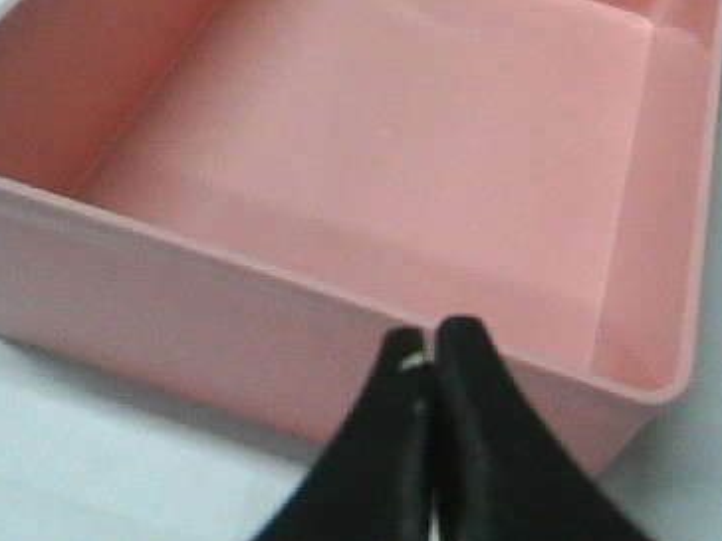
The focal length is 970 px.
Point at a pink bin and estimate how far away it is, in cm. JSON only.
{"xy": [369, 70], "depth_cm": 47.5}
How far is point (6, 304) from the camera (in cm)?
32.6
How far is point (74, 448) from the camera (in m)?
0.324
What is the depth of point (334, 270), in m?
0.388
